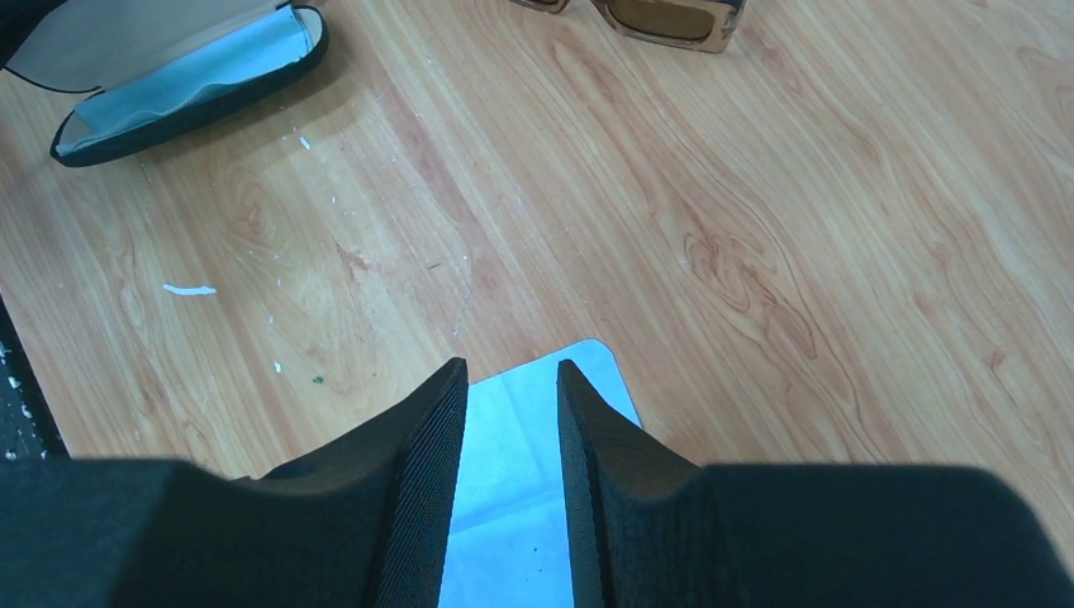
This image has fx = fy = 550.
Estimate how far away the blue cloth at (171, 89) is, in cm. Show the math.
Actual size ≈ 13.0 cm
Opposite edges: (91, 127), (304, 27)
Size in the image = √((304 - 91)² + (127 - 27)²) = 235 px
Distance = focal length × actual size / size in the image = 550 × 13.0 / 235 = 30.4 cm
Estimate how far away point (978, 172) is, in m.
0.252
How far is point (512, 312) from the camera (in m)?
0.280
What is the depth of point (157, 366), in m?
0.307
